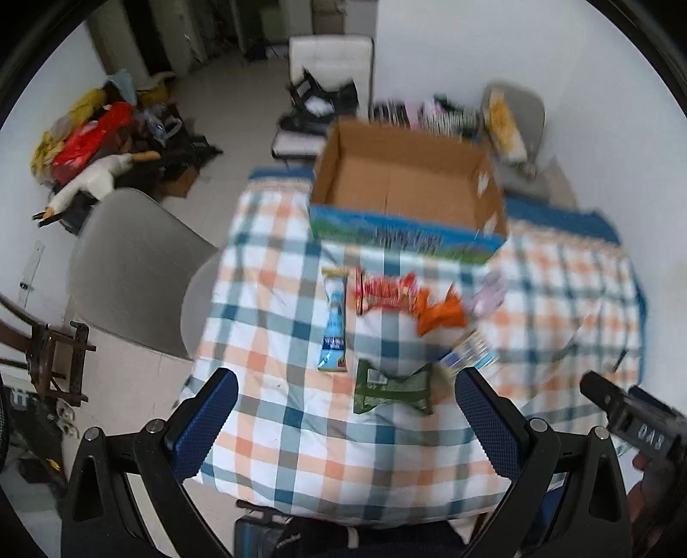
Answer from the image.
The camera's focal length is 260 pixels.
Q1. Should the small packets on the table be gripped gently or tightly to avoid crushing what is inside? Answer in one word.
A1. Gently

Q2. Is the table seen at 301,451 located more distant from the camera compared to the red packet seen at 384,292? (Y/N)
A2. N

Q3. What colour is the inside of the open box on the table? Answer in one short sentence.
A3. The inside of the box is brown.

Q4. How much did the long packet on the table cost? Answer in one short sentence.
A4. I can't tell its price from the photo.

Q5. Find the depth of the green packet seen at 391,389. Answer in m. Number only.
A5. 0.347

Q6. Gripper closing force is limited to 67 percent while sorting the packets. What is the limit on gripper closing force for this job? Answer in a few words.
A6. 67 percent

